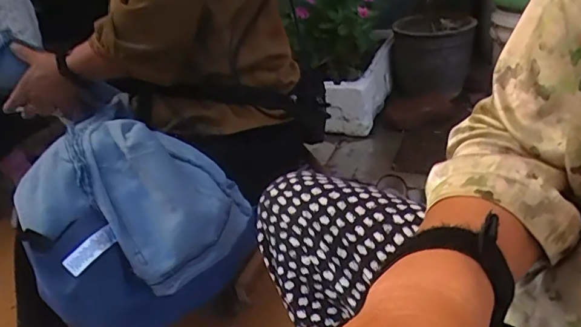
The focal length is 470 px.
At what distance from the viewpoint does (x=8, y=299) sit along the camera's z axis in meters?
1.07

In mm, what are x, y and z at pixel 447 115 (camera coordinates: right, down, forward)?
(532, -163, 1580)

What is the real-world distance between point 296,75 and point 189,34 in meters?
0.21

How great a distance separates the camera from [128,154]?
0.65 metres

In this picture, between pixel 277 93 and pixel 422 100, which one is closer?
pixel 277 93

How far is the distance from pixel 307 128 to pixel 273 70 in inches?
4.89

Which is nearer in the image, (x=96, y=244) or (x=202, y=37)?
(x=96, y=244)

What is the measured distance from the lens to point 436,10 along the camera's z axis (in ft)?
5.62

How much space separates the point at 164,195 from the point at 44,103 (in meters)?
0.34

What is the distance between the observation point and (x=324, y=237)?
50.0 cm

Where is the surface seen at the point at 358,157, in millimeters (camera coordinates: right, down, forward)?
(207, -19, 1421)

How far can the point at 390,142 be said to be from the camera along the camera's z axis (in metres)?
1.48

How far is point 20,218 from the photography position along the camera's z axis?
24.38 inches

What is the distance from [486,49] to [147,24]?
144.3 centimetres

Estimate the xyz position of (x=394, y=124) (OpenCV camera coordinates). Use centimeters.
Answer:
(34.5, -12.9, 154.2)

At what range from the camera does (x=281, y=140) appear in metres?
0.84

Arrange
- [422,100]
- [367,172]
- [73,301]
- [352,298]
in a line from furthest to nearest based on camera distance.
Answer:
1. [422,100]
2. [367,172]
3. [73,301]
4. [352,298]

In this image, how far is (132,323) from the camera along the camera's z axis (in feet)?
2.11

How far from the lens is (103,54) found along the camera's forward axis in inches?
28.21

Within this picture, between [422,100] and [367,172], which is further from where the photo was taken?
[422,100]

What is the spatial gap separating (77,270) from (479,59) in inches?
61.12

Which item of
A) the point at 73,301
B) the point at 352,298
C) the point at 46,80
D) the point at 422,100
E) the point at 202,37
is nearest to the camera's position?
the point at 352,298

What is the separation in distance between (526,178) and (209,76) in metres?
0.55
